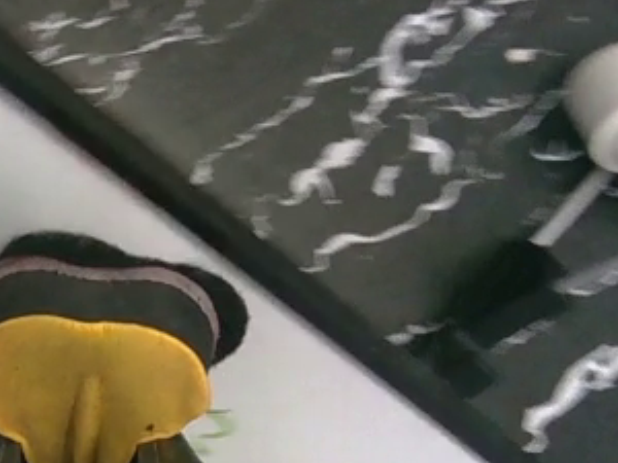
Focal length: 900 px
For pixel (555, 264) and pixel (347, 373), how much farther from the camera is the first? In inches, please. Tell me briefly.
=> About 6.9 in.
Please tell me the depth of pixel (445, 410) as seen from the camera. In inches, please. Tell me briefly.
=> I'd estimate 6.5 in.
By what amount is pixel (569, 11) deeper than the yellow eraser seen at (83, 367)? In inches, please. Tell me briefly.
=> The gap is 9.9 in.
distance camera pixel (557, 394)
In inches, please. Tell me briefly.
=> Looks like 14.4 in.
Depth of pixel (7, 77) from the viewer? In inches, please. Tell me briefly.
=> That's 4.2 in.
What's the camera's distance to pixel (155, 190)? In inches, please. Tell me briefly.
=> Somewhere near 4.8 in.
